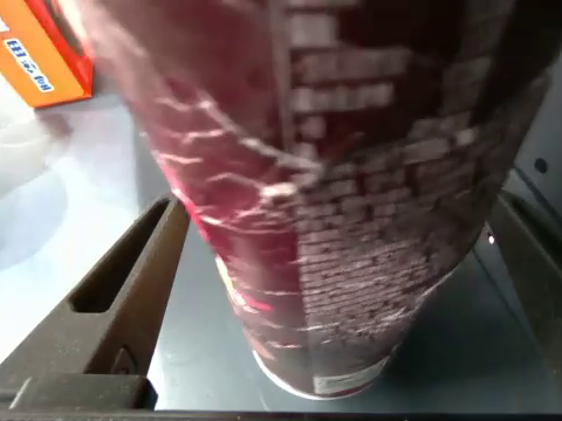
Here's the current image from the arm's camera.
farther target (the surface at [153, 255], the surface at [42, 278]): the surface at [42, 278]
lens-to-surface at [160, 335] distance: 179 mm
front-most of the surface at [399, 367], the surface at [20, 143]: the surface at [399, 367]
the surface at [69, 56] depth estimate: 258 mm
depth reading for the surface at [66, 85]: 266 mm
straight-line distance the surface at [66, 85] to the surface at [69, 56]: 20 mm
